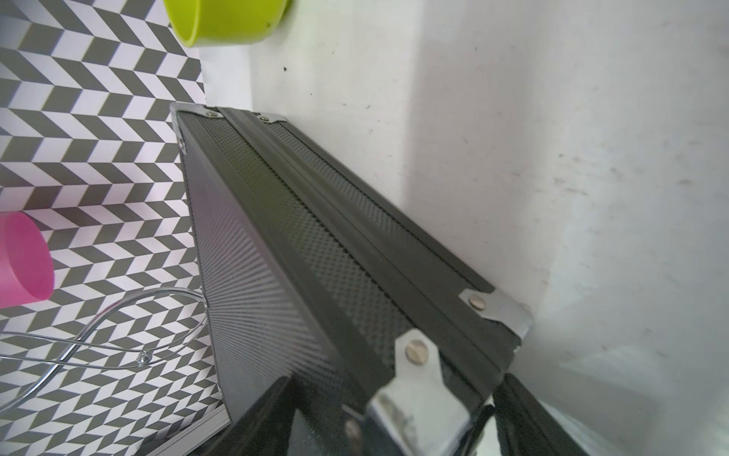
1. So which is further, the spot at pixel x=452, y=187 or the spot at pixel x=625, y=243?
the spot at pixel x=452, y=187
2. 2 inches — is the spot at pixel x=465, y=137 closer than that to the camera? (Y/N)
N
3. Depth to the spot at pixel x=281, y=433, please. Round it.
3 inches
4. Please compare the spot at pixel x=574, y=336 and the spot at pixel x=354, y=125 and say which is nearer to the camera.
the spot at pixel x=574, y=336
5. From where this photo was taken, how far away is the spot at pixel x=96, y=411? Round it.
18 inches
